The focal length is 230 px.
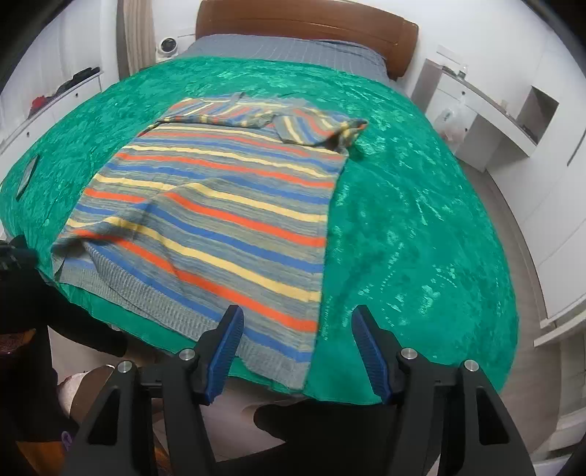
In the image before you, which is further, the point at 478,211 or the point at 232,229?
the point at 478,211

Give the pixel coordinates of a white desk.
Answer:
(487,109)

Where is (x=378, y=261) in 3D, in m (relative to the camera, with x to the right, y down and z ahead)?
(0.093, 0.011, 0.245)

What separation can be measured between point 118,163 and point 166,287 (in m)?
0.258

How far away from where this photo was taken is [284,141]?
348 mm

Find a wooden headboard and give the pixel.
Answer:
(303, 22)

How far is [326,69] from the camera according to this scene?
0.824m

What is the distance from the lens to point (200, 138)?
0.325 meters

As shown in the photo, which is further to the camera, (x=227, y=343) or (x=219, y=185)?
(x=219, y=185)

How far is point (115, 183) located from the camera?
0.806 feet

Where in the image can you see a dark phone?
(27, 175)

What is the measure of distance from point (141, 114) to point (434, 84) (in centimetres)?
177.8

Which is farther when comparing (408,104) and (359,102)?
(408,104)

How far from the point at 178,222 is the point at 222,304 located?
108 mm

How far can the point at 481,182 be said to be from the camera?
164.9 centimetres

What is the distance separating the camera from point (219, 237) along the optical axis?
0.225m

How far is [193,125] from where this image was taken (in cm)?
35.1

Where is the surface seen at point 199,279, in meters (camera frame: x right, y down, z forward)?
(-0.091, 0.025, 0.198)

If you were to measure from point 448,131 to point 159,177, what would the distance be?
1819 millimetres

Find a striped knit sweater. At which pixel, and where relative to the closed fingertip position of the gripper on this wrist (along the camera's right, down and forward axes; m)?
(227, 197), offset (-0.083, -0.101, 0.128)

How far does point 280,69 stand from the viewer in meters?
0.719

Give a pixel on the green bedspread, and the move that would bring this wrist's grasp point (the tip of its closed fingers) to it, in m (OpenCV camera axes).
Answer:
(421,204), offset (0.196, -0.111, 0.185)
